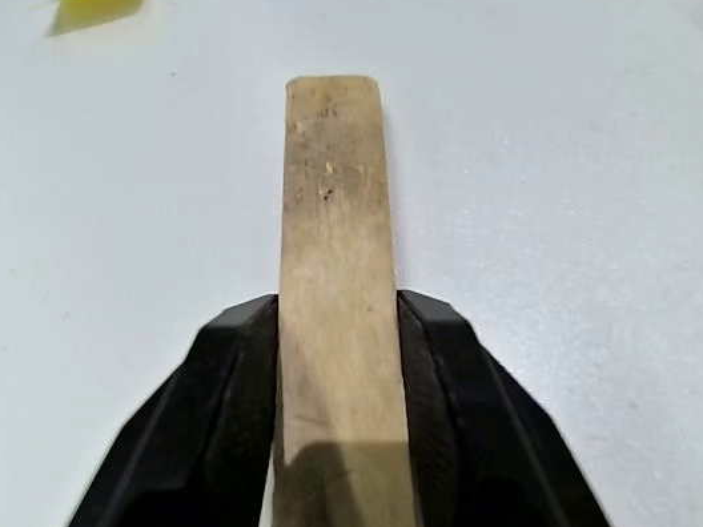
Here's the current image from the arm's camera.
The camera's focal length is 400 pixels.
the short crossbar at (329, 201) observed depth	10.6 cm
measured depth of the spot at (177, 260)	12.4 cm
the spot at (253, 238) z-depth	12.6 cm
camera-to-spot at (149, 232) distance	13.0 cm
sensor-to-spot at (430, 180) distance	12.9 cm
estimated 3D distance, the spot at (253, 238) to the short crossbar at (329, 201)	3.3 cm
depth to the spot at (171, 379)	6.5 cm
the spot at (425, 85) camera depth	14.5 cm
